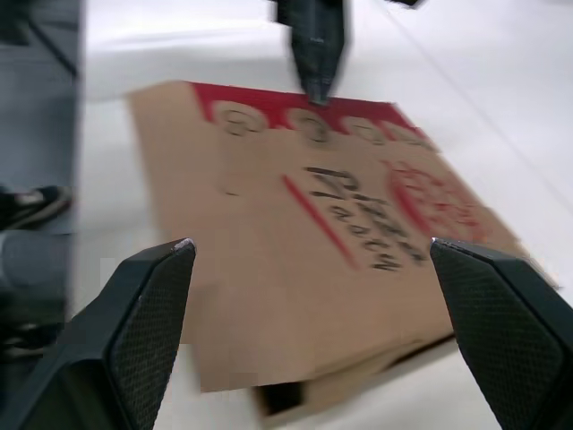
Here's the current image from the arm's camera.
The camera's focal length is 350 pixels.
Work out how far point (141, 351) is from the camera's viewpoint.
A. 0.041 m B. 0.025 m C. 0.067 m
C.
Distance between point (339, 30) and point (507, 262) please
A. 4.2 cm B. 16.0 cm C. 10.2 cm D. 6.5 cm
B.
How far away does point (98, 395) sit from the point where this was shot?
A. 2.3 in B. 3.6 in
A.
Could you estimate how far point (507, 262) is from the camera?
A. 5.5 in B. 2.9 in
B.
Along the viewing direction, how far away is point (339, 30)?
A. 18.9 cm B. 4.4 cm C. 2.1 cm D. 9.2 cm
A.
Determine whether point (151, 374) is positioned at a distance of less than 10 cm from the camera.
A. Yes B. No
A.
